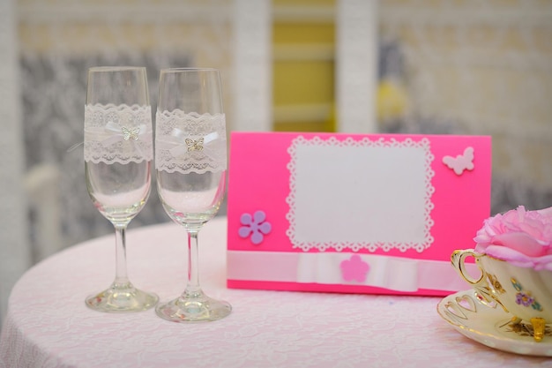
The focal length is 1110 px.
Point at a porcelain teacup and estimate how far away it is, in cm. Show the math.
Pixel: (510, 288)
Edges: (453, 252), (551, 314)
Span in the image = √((551 − 453)² + (314 − 252)²) = 116 px
Real span ≈ 8.9 cm
Distance from the camera = focal length × real span ÷ span in the image = 1110 × 8.9 ÷ 116 = 85.2 cm
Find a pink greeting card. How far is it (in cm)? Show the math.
Pixel: (353, 210)
Edges: (227, 219), (488, 203)
Span in the image = √((488 − 227)² + (219 − 203)²) = 261 px
Real span ≈ 23.6 cm
Distance from the camera = focal length × real span ÷ span in the image = 1110 × 23.6 ÷ 261 = 100.4 cm
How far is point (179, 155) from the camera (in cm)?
91.4
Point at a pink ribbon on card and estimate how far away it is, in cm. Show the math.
Pixel: (333, 270)
Edges: (227, 263), (474, 272)
Span in the image = √((474 − 227)² + (272 − 263)²) = 247 px
Real span ≈ 22.1 cm
Distance from the camera = focal length × real span ÷ span in the image = 1110 × 22.1 ÷ 247 = 99.3 cm
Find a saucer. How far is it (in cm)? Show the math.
Pixel: (491, 325)
Edges: (439, 302), (551, 352)
Span in the image = √((551 − 439)² + (352 − 302)²) = 123 px
Real span ≈ 9.8 cm
Distance from the camera = focal length × real span ÷ span in the image = 1110 × 9.8 ÷ 123 = 88.4 cm
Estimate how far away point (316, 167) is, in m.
1.00
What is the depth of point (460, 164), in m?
0.99
